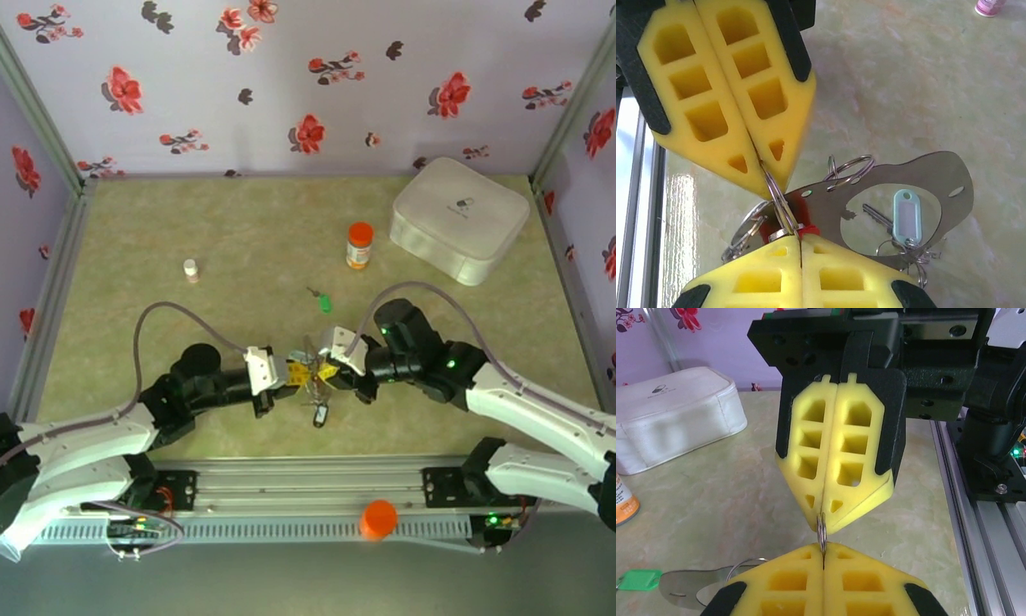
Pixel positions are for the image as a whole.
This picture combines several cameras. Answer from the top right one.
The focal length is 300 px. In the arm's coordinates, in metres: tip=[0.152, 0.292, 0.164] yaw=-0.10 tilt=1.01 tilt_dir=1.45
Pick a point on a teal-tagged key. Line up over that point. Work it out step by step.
Teal-tagged key: pixel (904, 214)
Spot straight below the gripper: (797, 293)
Gap right in the image: about 0.092 m
Gap up in the image: about 0.057 m
Image right, in the arm's axes = (cos(yaw), sin(yaw)) = (cos(-0.10), sin(-0.10)) = (0.995, -0.100)
Image up, in the arm's axes = (-sin(yaw), cos(yaw)) = (0.100, 0.995)
Move = gap right * image right + gap up * image up = 0.092 * (0.995, -0.100) + 0.057 * (0.100, 0.995) = (0.097, 0.048) m
Target = tip + move = (0.152, 0.292) + (0.097, 0.048) = (0.249, 0.340) m
Length of the move = sqrt(0.097^2 + 0.048^2) = 0.108 m
Lined up already (within 0.02 m)? 0.108 >= 0.02, so no
